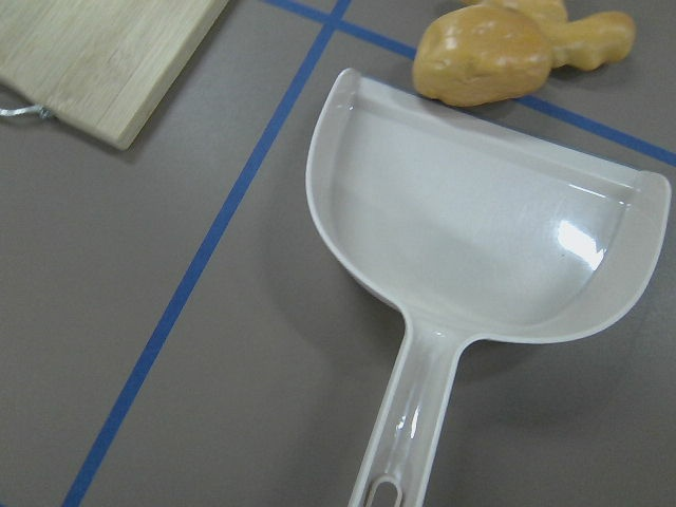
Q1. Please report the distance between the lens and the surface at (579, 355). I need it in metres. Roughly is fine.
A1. Approx. 0.33 metres.

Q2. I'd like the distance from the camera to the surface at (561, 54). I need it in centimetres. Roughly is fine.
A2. Approx. 35 centimetres.

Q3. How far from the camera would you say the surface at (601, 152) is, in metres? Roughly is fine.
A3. Approx. 0.35 metres.

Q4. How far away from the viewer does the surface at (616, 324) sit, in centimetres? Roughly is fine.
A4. Approx. 33 centimetres.

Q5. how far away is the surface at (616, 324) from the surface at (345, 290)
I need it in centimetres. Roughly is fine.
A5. Approx. 18 centimetres.

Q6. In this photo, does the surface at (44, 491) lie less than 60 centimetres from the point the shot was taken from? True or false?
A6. True.

